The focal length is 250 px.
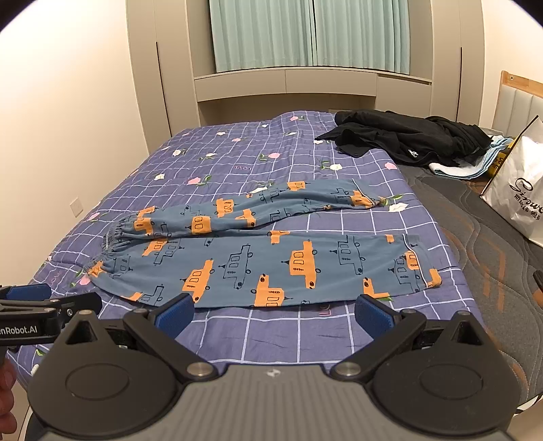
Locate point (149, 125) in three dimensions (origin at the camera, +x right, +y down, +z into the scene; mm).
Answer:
(-1053, -942, 1774)

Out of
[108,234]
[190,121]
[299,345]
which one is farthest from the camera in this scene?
[190,121]

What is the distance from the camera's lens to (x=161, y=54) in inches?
54.94

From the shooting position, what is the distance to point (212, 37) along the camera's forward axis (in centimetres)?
164.2

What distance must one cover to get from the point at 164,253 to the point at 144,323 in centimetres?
41.9

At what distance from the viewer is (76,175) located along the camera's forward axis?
117.3 centimetres

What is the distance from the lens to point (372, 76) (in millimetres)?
1433

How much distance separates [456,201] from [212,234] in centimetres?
69.6

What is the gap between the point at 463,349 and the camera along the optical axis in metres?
0.054

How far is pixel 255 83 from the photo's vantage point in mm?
1564

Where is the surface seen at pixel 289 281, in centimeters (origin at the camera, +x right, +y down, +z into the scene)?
(2.2, 6.9, 38.8)

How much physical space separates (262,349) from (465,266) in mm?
435

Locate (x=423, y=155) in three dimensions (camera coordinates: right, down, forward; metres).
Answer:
(0.573, -0.317, 0.813)

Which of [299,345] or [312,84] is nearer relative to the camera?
[299,345]

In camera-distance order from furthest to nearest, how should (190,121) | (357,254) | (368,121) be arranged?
(190,121)
(368,121)
(357,254)

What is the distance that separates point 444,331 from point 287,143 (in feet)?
3.083

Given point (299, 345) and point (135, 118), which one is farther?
point (135, 118)

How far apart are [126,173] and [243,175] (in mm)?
1446

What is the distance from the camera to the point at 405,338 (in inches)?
2.63

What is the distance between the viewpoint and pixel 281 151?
871 mm

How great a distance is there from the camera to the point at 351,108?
1667 mm

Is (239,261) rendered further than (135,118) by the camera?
No

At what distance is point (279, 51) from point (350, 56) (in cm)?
61.5
